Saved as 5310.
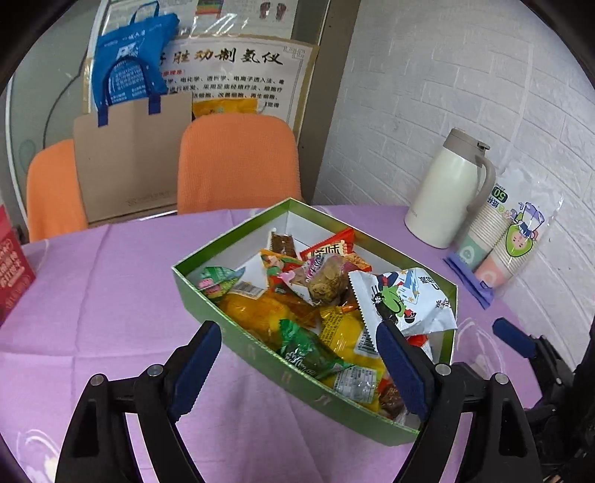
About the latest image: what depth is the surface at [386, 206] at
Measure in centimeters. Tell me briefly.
Somewhere near 54.9 cm.
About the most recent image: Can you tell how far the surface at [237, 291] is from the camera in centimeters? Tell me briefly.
Looks like 22.6 cm.
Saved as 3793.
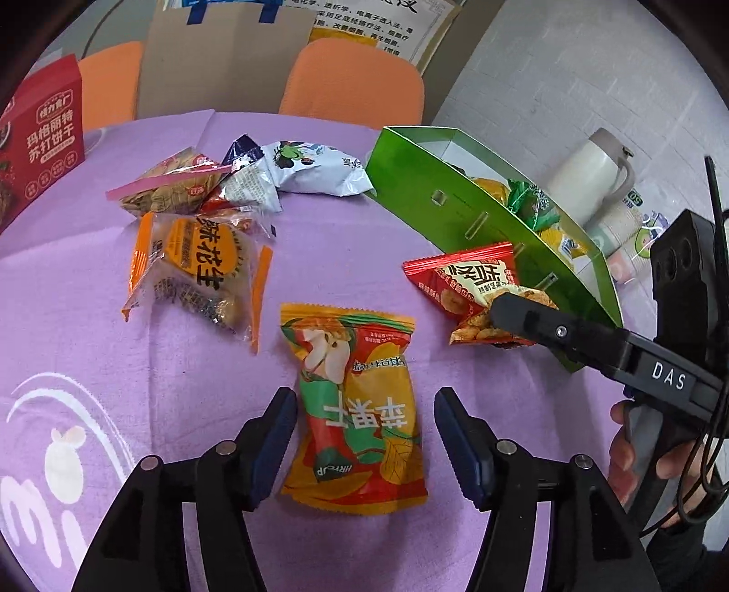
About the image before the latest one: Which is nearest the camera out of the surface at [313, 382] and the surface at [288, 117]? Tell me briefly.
Should be the surface at [313, 382].
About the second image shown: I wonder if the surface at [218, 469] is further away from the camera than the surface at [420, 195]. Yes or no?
No.
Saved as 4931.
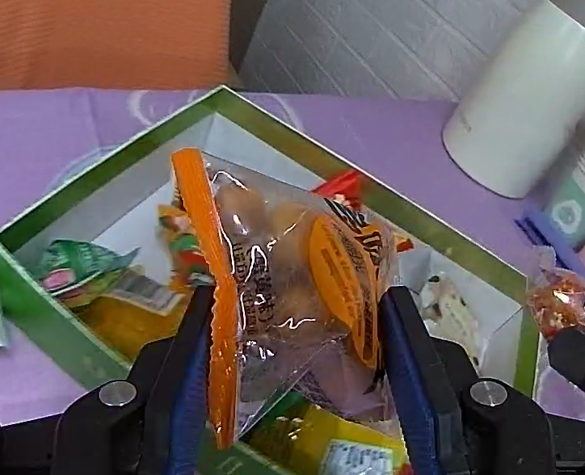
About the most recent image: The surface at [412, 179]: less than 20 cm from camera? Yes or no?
No.
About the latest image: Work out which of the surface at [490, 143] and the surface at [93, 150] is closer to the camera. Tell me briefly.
The surface at [93, 150] is nearer the lens.
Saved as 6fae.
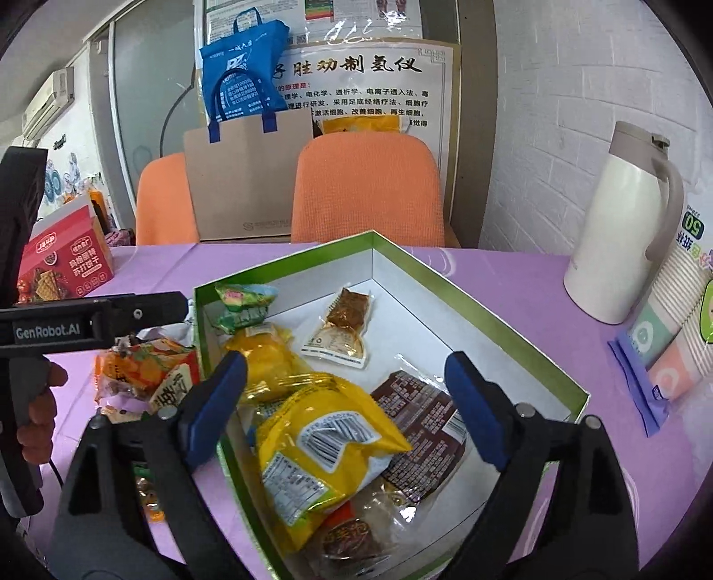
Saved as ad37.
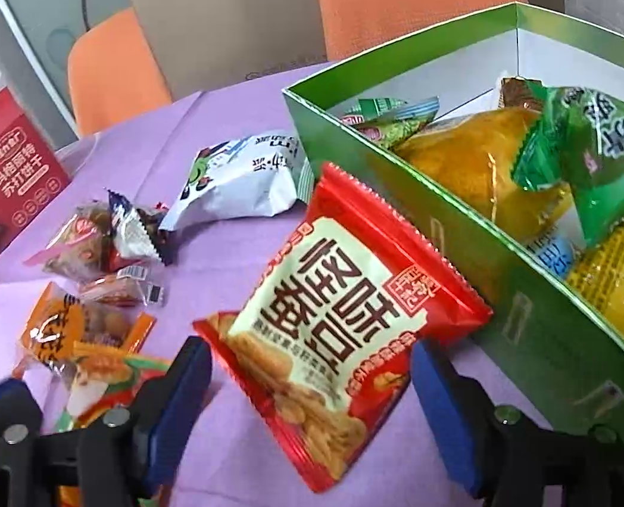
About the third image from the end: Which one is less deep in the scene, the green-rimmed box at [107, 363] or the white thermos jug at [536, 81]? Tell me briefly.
The green-rimmed box sits closer.
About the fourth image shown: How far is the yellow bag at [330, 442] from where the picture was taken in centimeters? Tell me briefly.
The yellow bag at [330, 442] sits about 12.2 cm away.
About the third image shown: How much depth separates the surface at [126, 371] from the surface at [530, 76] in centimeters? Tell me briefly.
The surface at [530, 76] is 24.5 cm farther back.
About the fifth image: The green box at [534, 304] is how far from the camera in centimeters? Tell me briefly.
Approximately 8.2 cm.
